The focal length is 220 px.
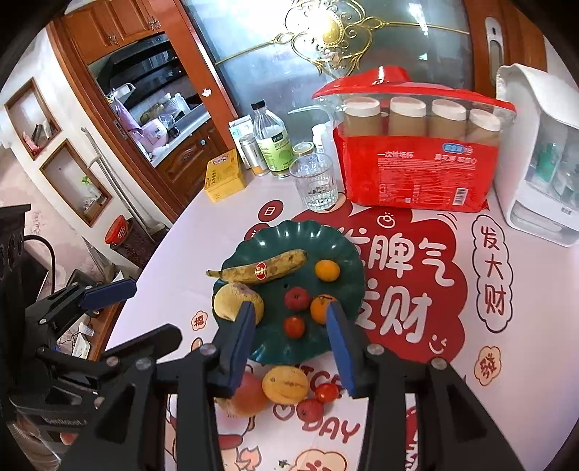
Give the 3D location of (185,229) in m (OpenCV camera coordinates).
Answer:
(-0.276, -0.053, 0.536)

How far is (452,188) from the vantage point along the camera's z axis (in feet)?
0.929

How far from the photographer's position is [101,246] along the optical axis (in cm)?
114.0

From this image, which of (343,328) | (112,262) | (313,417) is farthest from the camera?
(112,262)

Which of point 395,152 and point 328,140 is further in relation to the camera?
point 328,140

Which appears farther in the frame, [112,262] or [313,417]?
[112,262]

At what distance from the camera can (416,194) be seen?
1.051ft

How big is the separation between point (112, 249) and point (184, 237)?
1.009 metres

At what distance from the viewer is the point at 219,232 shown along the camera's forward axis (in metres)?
0.479

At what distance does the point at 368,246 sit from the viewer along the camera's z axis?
1.131 feet

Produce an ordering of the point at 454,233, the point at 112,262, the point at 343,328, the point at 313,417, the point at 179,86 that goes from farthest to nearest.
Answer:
the point at 179,86, the point at 112,262, the point at 454,233, the point at 313,417, the point at 343,328

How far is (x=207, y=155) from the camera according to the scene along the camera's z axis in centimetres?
142.8

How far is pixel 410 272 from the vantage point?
296 mm

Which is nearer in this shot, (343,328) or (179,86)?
(343,328)

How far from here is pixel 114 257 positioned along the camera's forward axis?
1226 mm

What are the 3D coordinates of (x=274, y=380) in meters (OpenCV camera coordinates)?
(-0.018, 0.151, 0.222)

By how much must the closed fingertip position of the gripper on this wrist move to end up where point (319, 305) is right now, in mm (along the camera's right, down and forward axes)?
(36, 35, 147)

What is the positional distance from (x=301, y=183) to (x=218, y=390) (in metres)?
0.362

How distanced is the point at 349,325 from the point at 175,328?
9.8 centimetres

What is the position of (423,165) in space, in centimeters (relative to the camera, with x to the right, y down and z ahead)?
(19.8, -12.6, 27.0)

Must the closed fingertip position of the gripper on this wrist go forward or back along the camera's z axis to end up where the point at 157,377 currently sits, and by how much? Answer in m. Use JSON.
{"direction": "back", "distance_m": 0.067}

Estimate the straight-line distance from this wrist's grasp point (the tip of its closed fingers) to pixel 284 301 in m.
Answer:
0.201

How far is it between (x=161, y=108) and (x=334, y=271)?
1670 millimetres

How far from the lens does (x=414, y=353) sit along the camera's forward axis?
9.04 inches

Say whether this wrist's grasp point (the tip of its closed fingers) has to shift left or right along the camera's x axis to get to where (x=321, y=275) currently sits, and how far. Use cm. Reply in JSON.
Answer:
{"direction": "right", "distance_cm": 4.3}

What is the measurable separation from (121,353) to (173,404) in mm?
306

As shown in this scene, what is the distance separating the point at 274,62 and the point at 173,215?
1.111 metres
